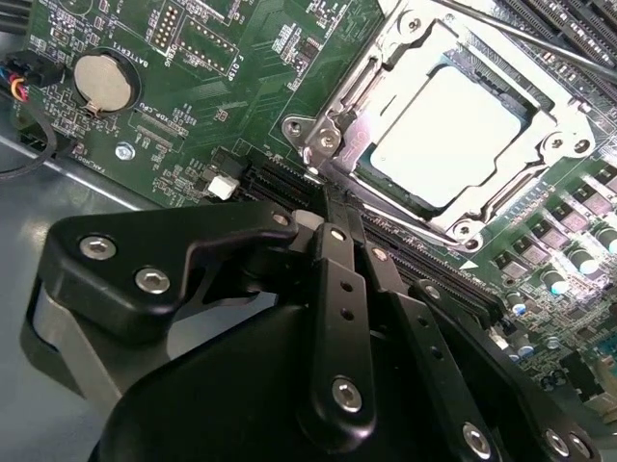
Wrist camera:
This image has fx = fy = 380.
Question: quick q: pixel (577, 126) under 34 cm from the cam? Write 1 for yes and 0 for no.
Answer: 1

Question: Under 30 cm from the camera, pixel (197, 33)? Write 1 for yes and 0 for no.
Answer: 1

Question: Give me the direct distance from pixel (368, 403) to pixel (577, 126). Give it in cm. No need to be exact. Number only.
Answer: 13

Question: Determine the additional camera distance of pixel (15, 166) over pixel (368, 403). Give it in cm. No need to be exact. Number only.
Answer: 8

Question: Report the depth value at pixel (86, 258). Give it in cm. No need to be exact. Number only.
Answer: 7

